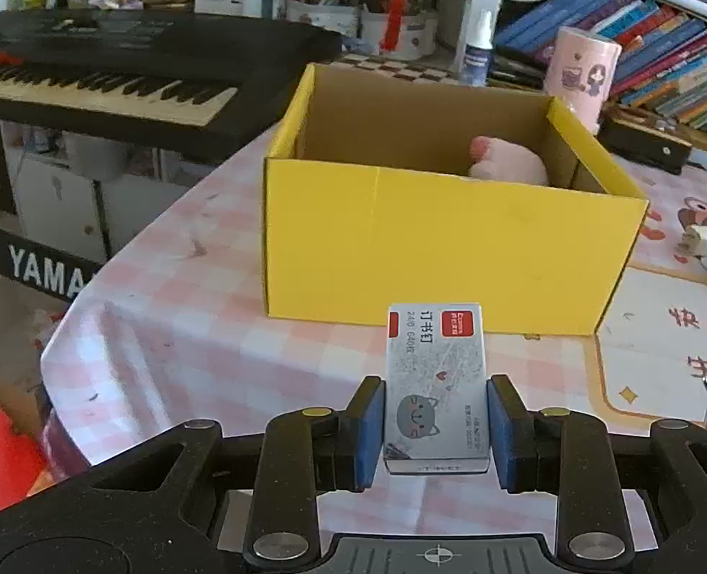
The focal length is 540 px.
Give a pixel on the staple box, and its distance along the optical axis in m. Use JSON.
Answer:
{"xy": [436, 388], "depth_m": 0.139}

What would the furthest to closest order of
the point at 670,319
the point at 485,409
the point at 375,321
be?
the point at 670,319 → the point at 375,321 → the point at 485,409

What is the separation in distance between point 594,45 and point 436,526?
0.57 metres

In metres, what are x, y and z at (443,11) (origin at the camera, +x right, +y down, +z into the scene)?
(0.159, -0.531, 0.936)

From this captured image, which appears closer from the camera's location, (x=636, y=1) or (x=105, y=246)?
(x=636, y=1)

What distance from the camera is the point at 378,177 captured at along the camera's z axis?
0.967 feet

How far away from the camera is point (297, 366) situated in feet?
1.09

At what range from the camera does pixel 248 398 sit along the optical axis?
1.188 feet

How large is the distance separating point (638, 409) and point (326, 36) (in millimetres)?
708

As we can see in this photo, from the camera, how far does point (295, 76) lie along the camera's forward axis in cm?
68.9

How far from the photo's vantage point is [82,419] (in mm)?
435

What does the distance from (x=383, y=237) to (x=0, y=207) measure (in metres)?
1.94

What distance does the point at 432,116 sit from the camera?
0.48 m

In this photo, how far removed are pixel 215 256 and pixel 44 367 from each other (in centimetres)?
18.2

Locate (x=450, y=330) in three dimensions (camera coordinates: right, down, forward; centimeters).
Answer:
(2.8, 1.3, 15.3)

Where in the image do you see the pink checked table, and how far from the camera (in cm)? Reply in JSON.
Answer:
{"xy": [185, 330], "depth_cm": 34.9}

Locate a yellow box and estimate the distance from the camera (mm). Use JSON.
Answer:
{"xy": [453, 252], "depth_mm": 323}

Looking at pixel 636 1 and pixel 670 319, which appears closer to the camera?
pixel 670 319

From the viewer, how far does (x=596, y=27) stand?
717mm

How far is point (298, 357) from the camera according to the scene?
1.107ft
